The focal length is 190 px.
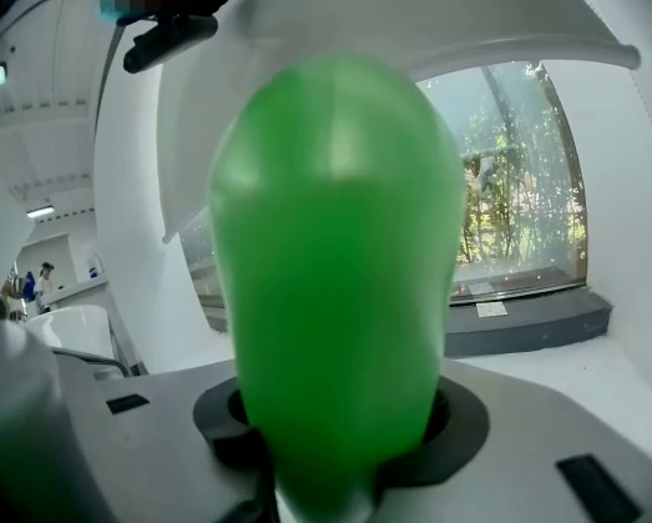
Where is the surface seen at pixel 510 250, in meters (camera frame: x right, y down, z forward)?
(0.310, -0.015, 0.236)

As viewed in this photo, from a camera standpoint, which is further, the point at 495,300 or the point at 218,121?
the point at 495,300

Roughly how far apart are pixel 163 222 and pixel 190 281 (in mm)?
173

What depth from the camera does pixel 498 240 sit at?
248 mm

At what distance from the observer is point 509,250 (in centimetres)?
23.8

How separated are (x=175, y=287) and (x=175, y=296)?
23 mm

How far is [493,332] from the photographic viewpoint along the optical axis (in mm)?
192

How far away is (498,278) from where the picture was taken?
256 mm

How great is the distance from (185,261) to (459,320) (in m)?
0.64

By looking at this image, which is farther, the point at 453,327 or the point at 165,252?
the point at 165,252

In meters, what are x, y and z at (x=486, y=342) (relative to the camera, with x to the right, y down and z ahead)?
(0.218, 0.115, 0.199)

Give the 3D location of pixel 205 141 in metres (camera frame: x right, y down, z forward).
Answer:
(-0.180, -0.172, 0.222)

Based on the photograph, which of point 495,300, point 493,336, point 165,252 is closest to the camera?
point 493,336

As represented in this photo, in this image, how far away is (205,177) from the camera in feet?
0.78

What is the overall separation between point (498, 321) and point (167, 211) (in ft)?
2.17

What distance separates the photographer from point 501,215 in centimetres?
23.4

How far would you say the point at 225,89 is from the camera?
17.9 centimetres

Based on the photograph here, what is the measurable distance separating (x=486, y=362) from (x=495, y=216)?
9.02 inches

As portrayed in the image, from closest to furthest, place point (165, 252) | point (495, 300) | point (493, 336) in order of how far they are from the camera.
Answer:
point (493, 336) → point (495, 300) → point (165, 252)

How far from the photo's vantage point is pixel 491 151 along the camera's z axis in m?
0.21

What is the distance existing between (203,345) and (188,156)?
0.48 metres

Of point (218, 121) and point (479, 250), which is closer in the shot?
point (218, 121)

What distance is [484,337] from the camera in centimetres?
20.0
